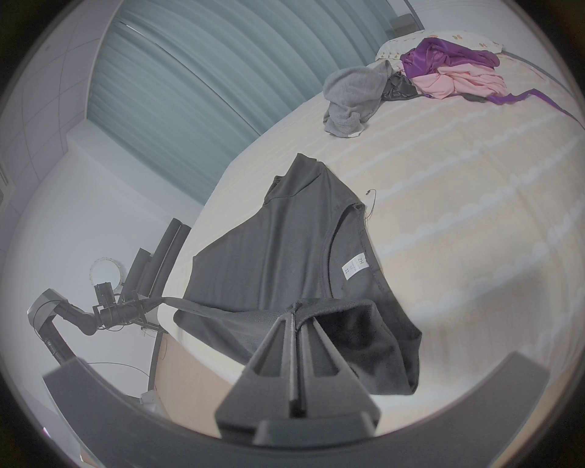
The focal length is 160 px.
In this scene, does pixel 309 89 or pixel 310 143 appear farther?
pixel 309 89

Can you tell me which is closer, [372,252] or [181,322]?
[372,252]

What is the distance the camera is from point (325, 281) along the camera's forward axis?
185mm

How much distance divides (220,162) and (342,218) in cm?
203.5

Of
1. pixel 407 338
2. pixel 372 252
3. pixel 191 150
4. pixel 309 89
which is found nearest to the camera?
pixel 407 338

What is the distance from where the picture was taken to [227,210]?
0.600 meters

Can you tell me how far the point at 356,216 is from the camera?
20.5 cm

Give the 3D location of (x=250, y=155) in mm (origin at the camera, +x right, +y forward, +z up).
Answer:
(-259, 913, 489)

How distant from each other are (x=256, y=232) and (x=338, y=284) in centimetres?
22.8

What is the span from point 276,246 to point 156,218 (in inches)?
97.58

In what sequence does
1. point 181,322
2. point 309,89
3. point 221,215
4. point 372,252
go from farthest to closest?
point 309,89
point 221,215
point 181,322
point 372,252

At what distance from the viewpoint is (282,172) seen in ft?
1.442

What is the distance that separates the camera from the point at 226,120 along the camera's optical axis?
4.388ft

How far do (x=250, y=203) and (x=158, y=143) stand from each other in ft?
6.996

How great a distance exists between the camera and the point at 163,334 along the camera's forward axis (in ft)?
5.186

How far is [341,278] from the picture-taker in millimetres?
177

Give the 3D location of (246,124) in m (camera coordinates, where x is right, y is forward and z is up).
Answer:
(-0.466, 1.386, 1.115)

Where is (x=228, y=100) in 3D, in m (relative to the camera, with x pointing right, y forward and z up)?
(-0.612, 1.161, 1.275)

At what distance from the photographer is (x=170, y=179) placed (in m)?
1.950

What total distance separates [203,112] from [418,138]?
6.170 ft

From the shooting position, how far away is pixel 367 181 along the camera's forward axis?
0.226 meters

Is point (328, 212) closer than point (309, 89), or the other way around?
point (328, 212)

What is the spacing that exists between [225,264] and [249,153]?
3.009 ft
